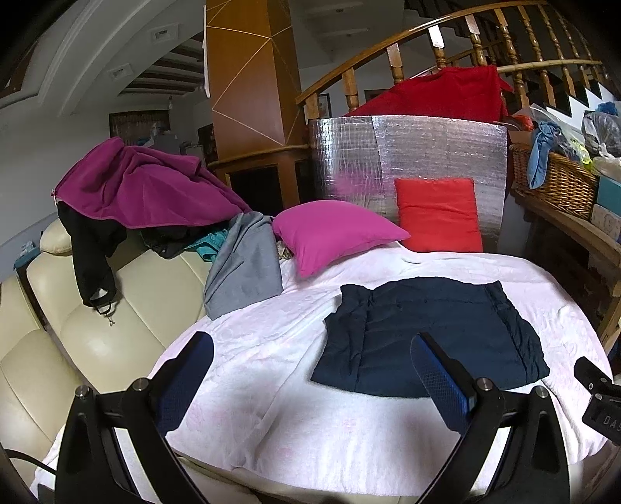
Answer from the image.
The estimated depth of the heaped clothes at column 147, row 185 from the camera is 55 cm.
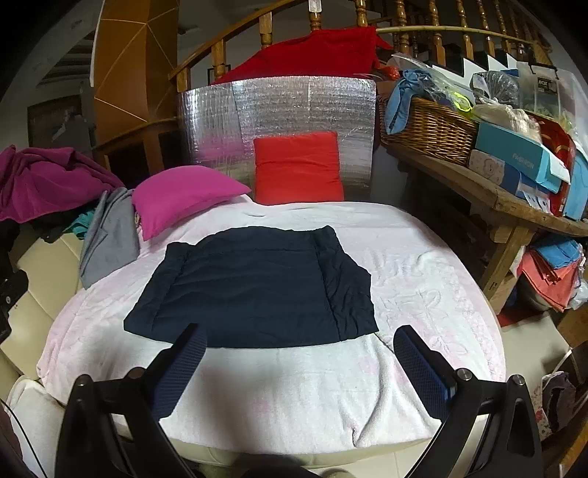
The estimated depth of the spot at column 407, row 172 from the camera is 113 cm.
